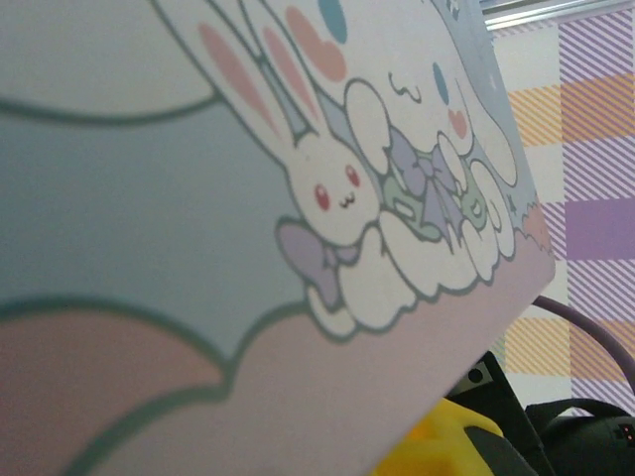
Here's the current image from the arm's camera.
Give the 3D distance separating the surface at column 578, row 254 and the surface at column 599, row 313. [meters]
0.091 meters.
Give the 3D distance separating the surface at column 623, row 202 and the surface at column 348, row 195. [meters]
0.665 meters.
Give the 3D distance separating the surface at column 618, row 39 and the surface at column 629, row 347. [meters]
0.445 meters.
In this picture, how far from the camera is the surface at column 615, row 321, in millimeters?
561 millimeters.
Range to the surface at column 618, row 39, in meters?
0.557 meters.
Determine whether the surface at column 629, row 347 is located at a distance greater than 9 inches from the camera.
Yes.
